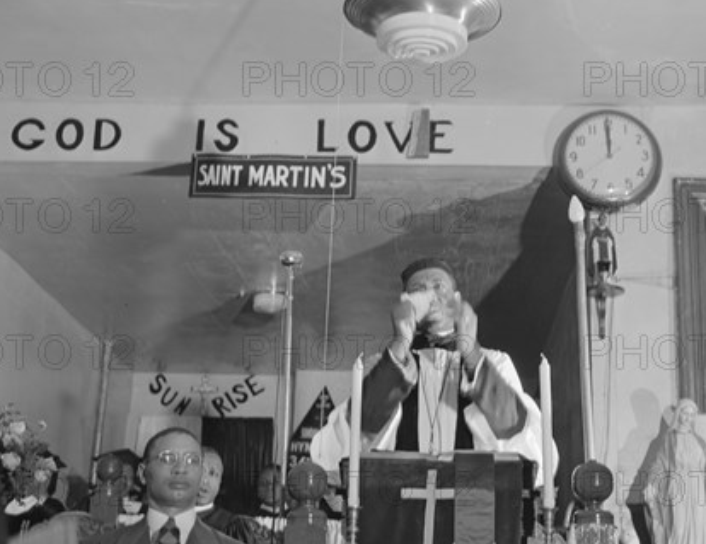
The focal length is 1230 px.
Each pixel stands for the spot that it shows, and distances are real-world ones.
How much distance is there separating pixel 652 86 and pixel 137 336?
6.76 meters

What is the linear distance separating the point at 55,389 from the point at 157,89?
4505 mm

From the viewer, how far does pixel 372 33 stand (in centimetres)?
552

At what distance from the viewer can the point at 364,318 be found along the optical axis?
12.2m

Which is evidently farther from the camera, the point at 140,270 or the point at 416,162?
the point at 140,270

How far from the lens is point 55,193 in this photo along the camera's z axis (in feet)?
29.0

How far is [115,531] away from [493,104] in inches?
184

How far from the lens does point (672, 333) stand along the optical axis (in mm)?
7665

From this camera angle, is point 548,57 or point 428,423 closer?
point 428,423

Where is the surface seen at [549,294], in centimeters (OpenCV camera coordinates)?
(171, 19, 1064)

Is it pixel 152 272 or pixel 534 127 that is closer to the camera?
pixel 534 127

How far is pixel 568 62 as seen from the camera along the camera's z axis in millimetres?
7611

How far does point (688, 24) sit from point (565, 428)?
3415 mm

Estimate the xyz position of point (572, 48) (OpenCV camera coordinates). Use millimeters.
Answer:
(1324, -1350, 7453)

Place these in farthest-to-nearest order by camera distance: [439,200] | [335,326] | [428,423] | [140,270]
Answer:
[335,326], [140,270], [439,200], [428,423]

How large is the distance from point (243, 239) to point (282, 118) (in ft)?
6.04

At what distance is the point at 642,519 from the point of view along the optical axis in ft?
24.4

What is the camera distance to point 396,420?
470cm

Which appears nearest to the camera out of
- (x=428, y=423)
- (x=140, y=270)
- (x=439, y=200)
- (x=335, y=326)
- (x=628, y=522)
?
(x=428, y=423)

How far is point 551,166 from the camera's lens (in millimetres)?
8002

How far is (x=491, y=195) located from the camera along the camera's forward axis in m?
8.50

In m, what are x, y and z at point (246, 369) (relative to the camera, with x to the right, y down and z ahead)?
(-1.21, 1.11, 14.06)

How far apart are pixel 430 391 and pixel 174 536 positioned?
1.14 meters
